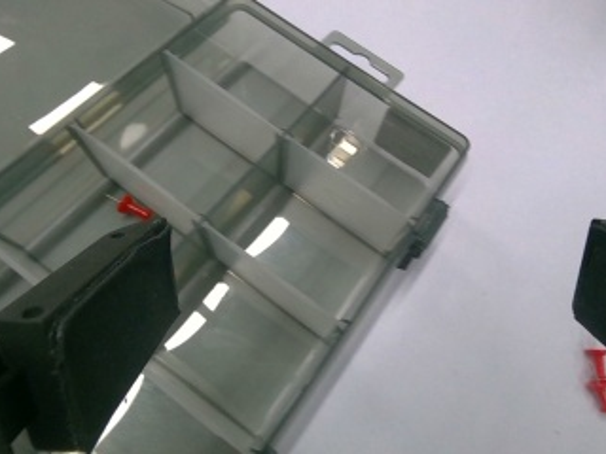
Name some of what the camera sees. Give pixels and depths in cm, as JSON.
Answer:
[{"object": "box", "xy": [338, 190], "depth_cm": 17.3}]

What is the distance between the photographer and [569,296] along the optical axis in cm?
19.7

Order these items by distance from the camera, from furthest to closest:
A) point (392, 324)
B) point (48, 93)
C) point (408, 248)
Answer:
point (48, 93) > point (392, 324) > point (408, 248)

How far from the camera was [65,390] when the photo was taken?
0.060 m

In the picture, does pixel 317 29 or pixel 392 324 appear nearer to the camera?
pixel 392 324

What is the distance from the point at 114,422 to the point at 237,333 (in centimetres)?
5.6

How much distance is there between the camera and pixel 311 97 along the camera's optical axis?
22.6cm

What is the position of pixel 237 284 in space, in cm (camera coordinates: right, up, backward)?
(-2.8, -2.6, -18.4)

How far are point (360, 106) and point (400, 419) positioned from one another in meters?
0.144

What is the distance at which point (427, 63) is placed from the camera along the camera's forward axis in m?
0.246

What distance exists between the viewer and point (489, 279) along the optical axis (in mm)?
197

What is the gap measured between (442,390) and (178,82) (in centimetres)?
18.0

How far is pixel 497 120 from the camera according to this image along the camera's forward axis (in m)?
0.234

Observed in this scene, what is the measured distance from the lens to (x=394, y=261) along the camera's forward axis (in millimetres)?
156

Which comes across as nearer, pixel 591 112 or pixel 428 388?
pixel 428 388

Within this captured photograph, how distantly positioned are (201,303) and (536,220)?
0.175 metres

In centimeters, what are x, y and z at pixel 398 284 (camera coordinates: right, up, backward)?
(4.5, -2.7, -19.2)

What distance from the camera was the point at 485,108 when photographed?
236 mm
